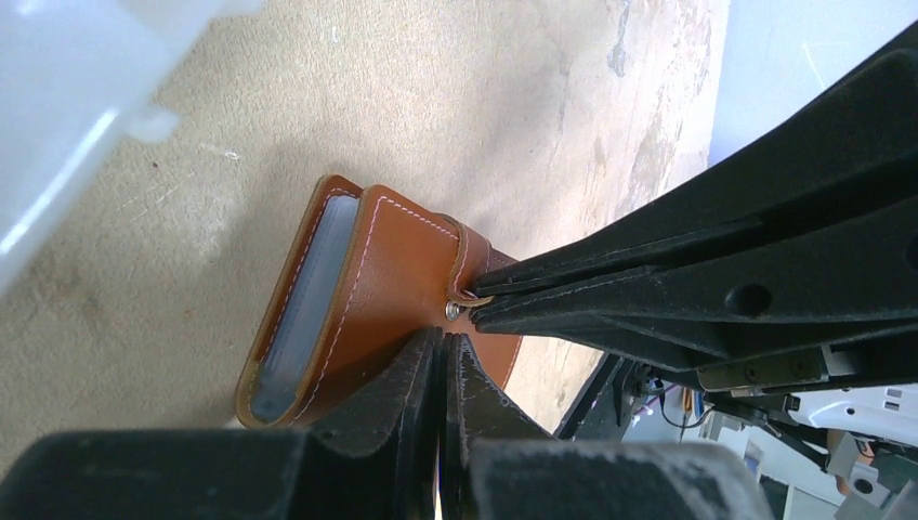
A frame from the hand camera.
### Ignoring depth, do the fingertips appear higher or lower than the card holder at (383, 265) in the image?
lower

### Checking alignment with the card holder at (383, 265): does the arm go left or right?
left

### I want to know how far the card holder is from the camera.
5 inches

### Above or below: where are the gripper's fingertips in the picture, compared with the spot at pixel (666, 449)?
above

